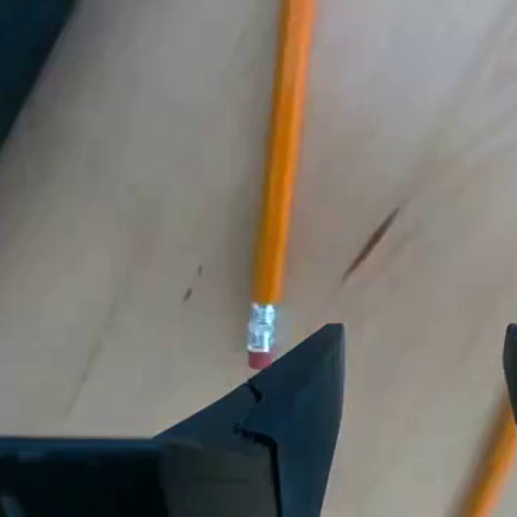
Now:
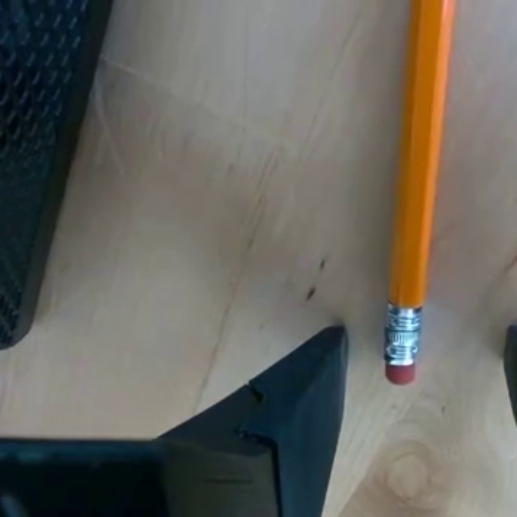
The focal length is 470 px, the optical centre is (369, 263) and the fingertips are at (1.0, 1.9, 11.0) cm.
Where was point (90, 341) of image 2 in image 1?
out of view
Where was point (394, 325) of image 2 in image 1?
[256, 318]
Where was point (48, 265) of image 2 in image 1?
out of view
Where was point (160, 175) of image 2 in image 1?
[64, 193]
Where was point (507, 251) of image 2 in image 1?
[340, 266]
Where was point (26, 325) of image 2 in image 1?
out of view
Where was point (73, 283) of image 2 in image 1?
out of view
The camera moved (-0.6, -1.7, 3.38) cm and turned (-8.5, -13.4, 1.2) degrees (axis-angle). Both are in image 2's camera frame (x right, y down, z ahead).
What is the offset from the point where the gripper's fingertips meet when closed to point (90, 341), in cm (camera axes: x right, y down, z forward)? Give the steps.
Match in image 1: out of view, so can't triangulate
Depth ≈ 11.2 cm
Right of the camera = (x - centre x) * depth / focal length = (90 - 369) * 11.2 / 470 = -6.6 cm
Down from the camera = (y - centre y) * depth / focal length = (341 - 263) * 11.2 / 470 = 1.9 cm
Offset = (right, down, depth) - fingertips = (-6.6, 1.9, 11.2) - (1.0, 1.9, 11.0) = (-7.6, 0.0, 0.2) cm
Between the fingers? no
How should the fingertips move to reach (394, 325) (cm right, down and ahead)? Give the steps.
Match in image 1: (256, 318)
Lens distortion: small
With the camera's turn undone = (256, 318) rotated by (8.5, 13.4, -1.2) degrees = (369, 248)
Parallax in y = 248 - 325 = -77 px
Pixels from centre = 248 - 263 = -15 px
Depth = (focal length * move down - pixels from centre * move ahead) / parallax = (470 * (-1.7) - (-15) * 3.38) / (-77) = (-799 - (-50.7)) / (-77) = -748.3 / (-77) = 9.7 cm
Right of the camera = (x - centre x) * depth / focal length = (394 - 369) * 9.7 / 470 = 0.5 cm
Down from the camera = (y - centre y) * depth / focal length = (325 - 263) * 9.7 / 470 = 1.3 cm
Offset = (right, down, depth) - fingertips = (0.5, 1.3, 9.7) - (1.0, 1.9, 11.0) = (-0.5, -0.6, -1.3) cm
Between the fingers? maybe
